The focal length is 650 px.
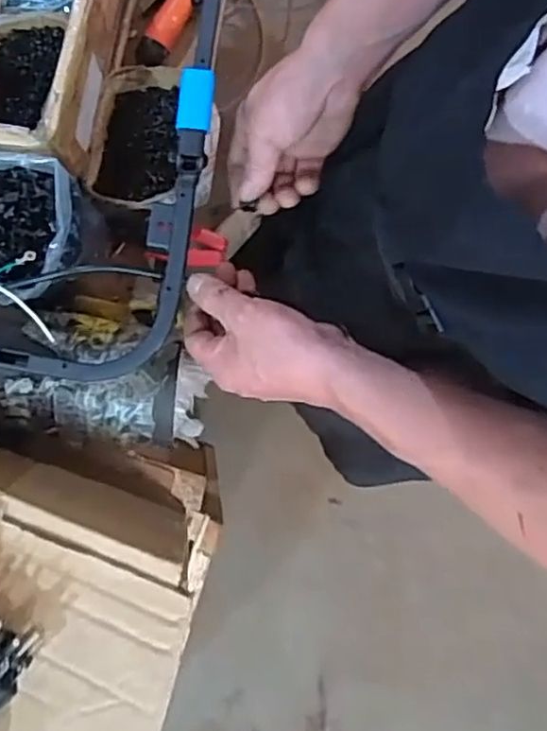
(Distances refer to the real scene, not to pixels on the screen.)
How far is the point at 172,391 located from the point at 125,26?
515 millimetres

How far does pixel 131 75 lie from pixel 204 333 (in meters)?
0.358

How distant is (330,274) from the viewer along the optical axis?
650 mm

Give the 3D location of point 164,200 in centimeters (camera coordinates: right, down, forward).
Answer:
(-11.9, -18.4, 69.1)

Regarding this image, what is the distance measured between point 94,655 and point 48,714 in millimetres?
51

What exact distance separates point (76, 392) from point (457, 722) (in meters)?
1.217

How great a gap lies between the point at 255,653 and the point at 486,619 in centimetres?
43.4

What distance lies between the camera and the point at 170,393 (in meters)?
0.580

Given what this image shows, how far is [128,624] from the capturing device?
0.527 m

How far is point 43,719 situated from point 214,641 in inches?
37.70

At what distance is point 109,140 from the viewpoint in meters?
0.733

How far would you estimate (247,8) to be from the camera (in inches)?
54.27

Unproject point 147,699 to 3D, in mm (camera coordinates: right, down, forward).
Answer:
(-97, 214, 529)

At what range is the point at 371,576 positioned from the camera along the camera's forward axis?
1500 millimetres

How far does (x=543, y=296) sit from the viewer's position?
12.66 inches

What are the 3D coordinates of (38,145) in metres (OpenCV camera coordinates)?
(-0.221, -0.206, 0.558)

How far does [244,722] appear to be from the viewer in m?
1.476

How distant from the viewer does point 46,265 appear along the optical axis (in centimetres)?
57.7
